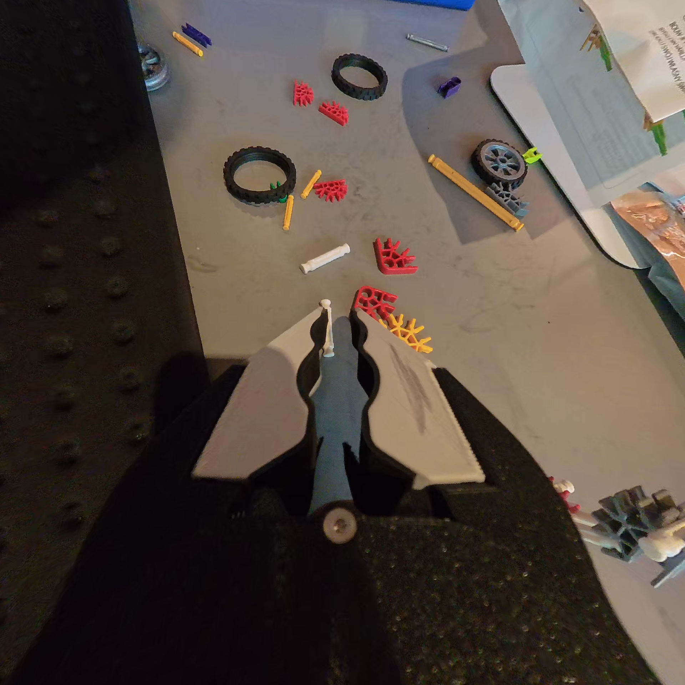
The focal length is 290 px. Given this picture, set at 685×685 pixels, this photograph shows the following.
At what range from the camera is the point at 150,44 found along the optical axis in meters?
0.195

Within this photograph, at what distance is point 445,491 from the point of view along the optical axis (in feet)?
0.200

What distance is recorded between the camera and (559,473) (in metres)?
0.162

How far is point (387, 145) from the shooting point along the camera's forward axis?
0.719ft

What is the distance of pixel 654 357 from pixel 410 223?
19.3 centimetres

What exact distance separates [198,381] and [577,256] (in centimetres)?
27.2

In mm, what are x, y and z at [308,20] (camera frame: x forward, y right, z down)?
(249, -30, -279)

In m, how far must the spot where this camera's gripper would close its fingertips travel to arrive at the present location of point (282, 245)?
0.063

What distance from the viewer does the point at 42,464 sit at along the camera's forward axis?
0.350 feet

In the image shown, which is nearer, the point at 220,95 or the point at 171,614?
the point at 171,614

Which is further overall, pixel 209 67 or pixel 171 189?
pixel 209 67

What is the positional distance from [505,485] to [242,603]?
5.4 cm

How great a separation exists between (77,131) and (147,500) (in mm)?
196

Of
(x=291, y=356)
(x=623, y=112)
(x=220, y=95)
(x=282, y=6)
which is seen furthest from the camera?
(x=282, y=6)

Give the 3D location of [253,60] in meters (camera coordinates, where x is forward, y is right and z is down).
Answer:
(0.222, -0.068, -0.217)

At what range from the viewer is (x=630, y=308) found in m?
0.210

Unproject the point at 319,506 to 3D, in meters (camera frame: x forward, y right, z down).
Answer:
(0.136, -0.011, 0.078)

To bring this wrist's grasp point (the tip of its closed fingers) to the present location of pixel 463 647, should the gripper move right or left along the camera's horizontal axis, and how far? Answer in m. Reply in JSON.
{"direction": "right", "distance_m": 0.016}

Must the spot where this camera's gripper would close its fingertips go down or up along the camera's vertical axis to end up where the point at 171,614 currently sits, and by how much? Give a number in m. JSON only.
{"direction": "down", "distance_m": 0.054}

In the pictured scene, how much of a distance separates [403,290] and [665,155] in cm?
14.9

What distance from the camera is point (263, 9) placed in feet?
0.796

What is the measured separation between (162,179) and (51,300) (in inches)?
3.44

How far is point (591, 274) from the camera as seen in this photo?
8.42 inches

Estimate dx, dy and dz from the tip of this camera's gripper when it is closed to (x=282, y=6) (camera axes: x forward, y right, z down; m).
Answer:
(0.096, -0.053, -0.275)

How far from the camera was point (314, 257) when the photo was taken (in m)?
0.178

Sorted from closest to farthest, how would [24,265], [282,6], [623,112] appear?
1. [24,265]
2. [623,112]
3. [282,6]

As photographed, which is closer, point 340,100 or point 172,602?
point 172,602
